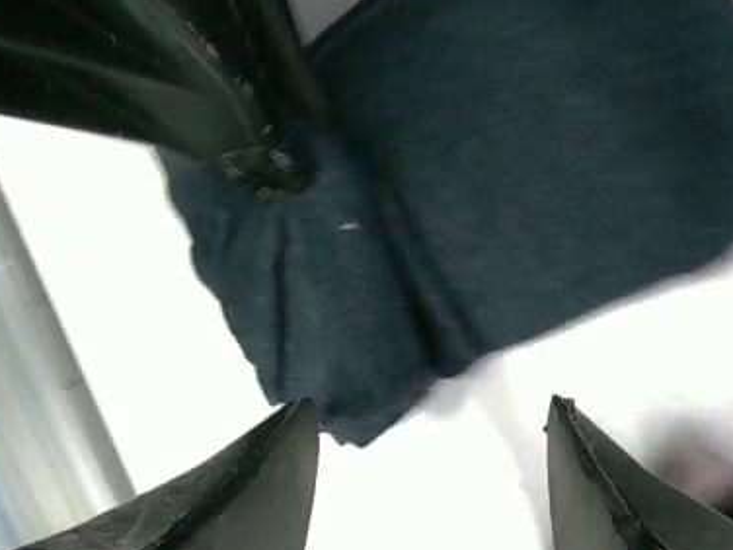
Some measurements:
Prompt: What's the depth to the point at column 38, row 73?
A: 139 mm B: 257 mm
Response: A

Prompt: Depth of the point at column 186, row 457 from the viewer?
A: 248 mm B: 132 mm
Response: A

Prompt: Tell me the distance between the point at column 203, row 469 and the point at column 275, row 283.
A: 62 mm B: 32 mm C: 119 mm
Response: A

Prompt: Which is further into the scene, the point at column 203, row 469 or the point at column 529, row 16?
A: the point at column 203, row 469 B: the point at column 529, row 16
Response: B

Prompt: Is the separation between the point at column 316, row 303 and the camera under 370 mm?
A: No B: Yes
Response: B

